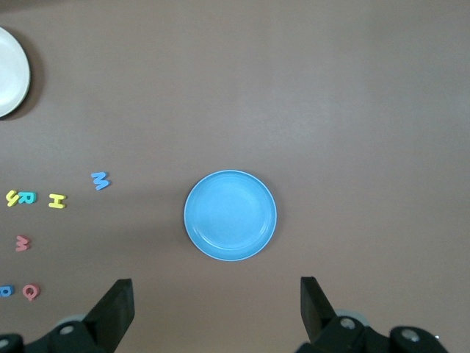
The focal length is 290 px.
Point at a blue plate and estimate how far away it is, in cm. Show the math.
Position in the image: (230, 216)
Edges: (184, 215), (276, 215)
Apparent span = 276 - 184 = 92 px
Physical span ≈ 19.7 cm
Depth = focal length * physical span / apparent span = 290 * 19.7 / 92 = 62.1 cm
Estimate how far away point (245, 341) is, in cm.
65.8
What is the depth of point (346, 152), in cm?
61.5
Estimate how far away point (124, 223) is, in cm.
63.7
